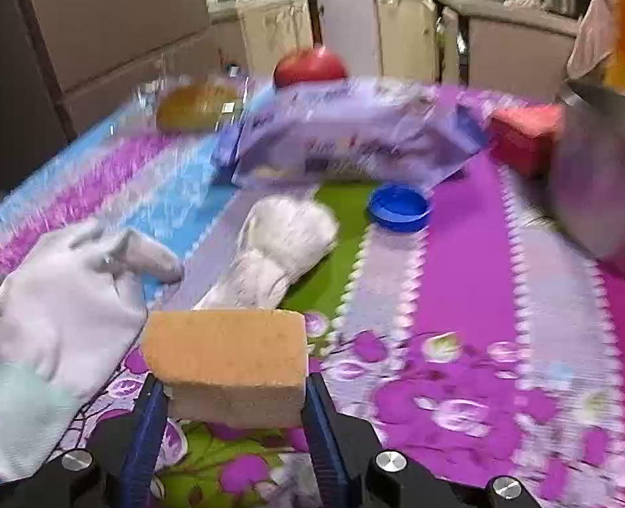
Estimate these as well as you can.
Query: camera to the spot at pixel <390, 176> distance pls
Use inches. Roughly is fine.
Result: 11 in
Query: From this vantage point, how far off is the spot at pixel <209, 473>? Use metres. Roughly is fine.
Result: 0.14 m
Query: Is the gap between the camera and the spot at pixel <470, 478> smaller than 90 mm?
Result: no
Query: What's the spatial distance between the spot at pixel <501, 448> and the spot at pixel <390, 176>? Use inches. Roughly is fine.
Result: 7 in
